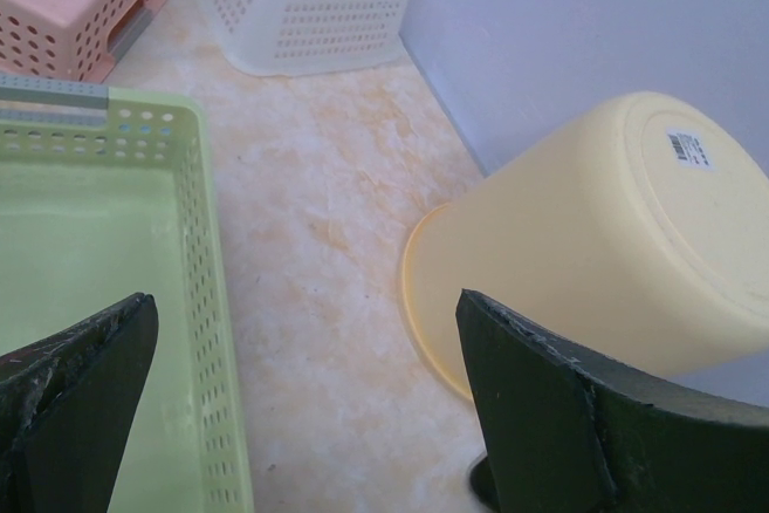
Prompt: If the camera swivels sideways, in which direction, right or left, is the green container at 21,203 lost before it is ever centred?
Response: Right.

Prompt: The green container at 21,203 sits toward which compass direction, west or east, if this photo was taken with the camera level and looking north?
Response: West.

